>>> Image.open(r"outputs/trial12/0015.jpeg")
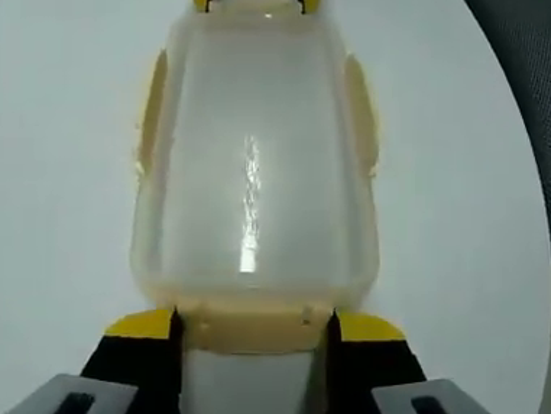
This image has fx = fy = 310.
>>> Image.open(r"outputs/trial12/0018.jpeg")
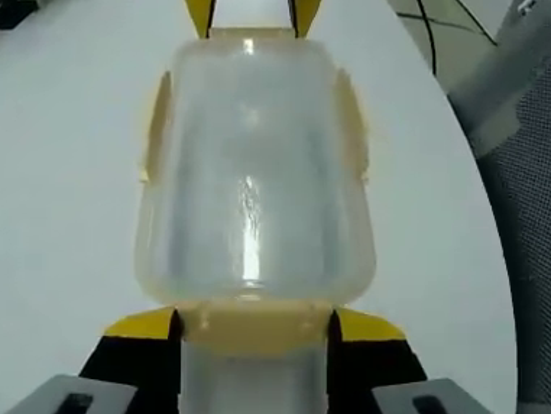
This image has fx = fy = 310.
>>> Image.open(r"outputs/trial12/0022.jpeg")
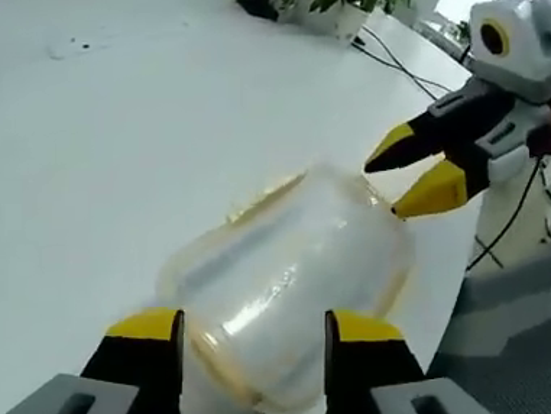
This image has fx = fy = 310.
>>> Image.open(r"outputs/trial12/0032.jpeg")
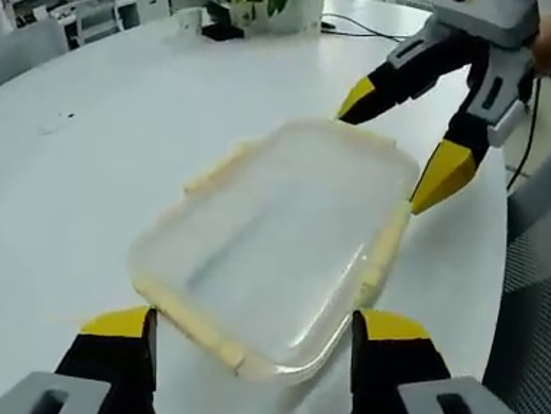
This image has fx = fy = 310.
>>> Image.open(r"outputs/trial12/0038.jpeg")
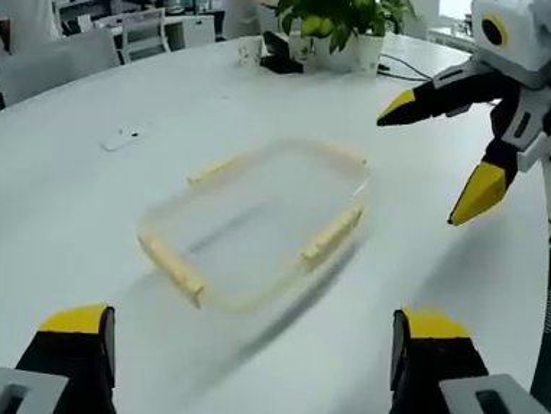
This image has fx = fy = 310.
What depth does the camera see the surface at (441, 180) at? 14.3 in
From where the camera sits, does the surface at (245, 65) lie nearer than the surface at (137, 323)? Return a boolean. false
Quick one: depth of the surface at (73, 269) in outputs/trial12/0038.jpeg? 9.3 in
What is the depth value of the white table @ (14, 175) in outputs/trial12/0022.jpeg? 7.9 in
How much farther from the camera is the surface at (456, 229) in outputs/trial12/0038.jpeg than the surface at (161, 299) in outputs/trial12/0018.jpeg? 4.6 in
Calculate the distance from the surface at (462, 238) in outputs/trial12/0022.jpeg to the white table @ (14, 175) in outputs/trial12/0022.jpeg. 21.0 in
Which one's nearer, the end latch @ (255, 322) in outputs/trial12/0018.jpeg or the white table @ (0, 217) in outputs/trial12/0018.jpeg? the end latch
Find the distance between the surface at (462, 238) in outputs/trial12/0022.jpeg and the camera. 14.8 in
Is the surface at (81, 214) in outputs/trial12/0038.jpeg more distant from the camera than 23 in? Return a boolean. false
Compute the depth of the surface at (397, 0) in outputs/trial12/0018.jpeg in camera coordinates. 76.6 in
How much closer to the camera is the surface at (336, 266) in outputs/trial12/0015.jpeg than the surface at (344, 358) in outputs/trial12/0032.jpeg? 1.3 in
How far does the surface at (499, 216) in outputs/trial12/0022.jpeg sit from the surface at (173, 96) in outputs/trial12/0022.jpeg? 116.7 in
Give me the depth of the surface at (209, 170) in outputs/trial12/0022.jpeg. 11.4 in
